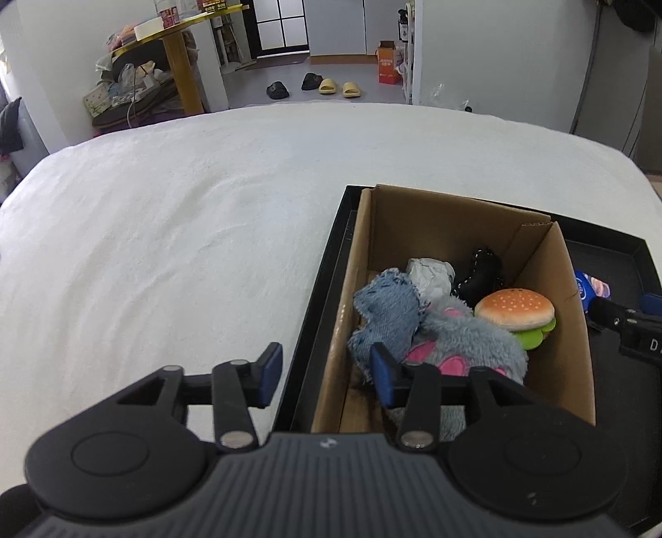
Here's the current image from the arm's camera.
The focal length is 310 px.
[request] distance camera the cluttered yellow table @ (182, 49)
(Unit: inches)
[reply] Around 30.3 in.
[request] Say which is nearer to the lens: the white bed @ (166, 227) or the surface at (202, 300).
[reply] Looks like the surface at (202, 300).
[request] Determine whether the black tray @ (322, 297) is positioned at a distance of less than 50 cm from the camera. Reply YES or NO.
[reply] YES.
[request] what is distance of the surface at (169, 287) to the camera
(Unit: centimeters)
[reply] Depth: 30.9 cm.
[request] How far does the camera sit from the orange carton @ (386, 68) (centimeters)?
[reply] Approximately 164.9 cm.
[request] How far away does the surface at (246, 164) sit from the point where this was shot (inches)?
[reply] The camera is 17.5 in from the surface at (246, 164).
